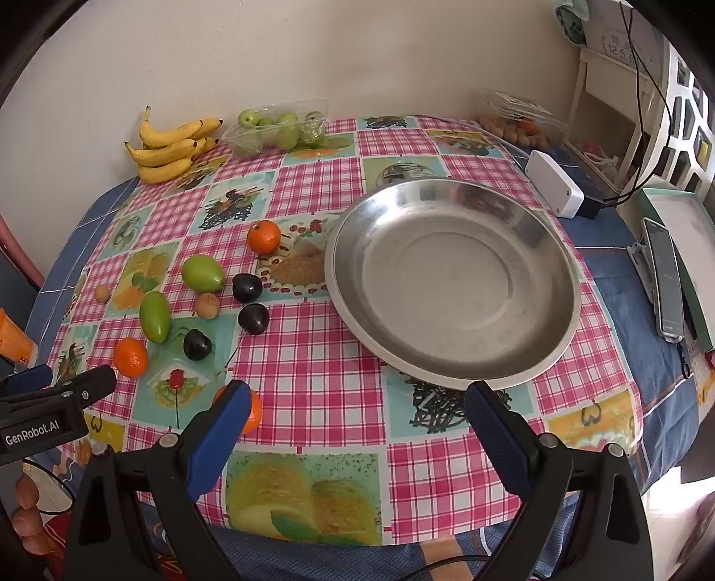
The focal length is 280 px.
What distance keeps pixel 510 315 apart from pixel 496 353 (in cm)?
4.1

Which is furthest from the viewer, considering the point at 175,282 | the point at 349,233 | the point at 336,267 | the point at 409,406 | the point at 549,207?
the point at 549,207

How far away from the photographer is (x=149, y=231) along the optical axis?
13.28 inches

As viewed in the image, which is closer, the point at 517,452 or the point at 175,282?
the point at 517,452

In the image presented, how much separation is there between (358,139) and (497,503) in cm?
50.7

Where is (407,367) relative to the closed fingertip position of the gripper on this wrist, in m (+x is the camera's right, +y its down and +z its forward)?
(0.032, 0.002, 0.039)

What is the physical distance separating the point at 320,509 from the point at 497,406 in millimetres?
138

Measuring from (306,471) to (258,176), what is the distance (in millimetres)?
387

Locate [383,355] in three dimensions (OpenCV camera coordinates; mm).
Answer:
(18, 31, 174)

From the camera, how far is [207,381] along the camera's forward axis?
8.01 inches

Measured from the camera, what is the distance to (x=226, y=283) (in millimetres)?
261

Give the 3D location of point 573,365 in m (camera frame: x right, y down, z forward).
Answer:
(0.191, 0.051, 0.181)

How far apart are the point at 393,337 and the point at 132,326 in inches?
11.51

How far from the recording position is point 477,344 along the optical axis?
0.669 ft

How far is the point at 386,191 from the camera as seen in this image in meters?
0.27

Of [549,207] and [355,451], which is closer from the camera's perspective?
[355,451]

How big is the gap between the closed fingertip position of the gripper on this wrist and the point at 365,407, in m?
0.07

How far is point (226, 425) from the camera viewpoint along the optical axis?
83 mm

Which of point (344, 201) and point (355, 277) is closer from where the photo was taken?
point (355, 277)

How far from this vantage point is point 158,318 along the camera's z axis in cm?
21.5

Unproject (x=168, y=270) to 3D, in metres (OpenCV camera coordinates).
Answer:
(-0.235, -0.046, 0.282)

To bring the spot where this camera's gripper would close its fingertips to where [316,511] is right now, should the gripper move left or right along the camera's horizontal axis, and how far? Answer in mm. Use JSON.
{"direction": "left", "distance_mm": 28}

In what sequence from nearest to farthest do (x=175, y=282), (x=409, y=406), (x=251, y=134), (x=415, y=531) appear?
(x=415, y=531) → (x=409, y=406) → (x=175, y=282) → (x=251, y=134)

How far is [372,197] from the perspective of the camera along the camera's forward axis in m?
0.26

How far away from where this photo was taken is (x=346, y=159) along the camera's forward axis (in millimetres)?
361

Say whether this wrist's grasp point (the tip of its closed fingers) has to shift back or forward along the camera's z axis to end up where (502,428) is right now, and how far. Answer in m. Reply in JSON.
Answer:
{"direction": "back", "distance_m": 0.055}

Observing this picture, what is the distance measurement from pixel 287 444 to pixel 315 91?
579 mm
